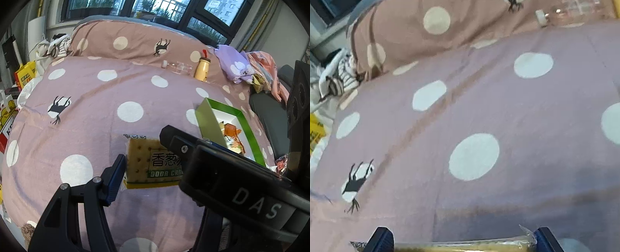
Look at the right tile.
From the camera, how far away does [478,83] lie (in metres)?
0.407

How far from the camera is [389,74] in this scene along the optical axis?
0.575 meters

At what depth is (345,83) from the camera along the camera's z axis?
624mm

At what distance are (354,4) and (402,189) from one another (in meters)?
1.232

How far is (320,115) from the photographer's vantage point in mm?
627

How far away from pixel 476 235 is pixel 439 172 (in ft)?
0.343

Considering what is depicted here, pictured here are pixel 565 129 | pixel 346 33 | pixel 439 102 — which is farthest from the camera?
pixel 346 33

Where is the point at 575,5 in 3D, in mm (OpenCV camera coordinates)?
(237, -275, 444)

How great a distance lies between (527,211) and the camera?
0.756 ft

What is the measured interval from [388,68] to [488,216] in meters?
0.519

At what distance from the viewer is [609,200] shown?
202mm

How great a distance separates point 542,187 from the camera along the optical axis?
0.796ft

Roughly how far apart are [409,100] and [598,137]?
1.087ft

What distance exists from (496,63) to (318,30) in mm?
1120

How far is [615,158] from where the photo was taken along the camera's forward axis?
229mm

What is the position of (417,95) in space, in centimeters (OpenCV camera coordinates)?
(-8.8, -6.0, 45.1)

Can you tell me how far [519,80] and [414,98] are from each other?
0.641 feet

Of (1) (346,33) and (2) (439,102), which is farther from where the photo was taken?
(1) (346,33)

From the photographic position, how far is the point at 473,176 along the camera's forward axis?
287mm

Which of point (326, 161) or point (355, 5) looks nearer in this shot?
point (326, 161)

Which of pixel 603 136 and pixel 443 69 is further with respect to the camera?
pixel 443 69

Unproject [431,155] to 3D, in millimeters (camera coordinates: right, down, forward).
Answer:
(-47, 41, 334)

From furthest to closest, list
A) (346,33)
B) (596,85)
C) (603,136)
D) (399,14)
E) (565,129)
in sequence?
(346,33) → (399,14) → (596,85) → (565,129) → (603,136)
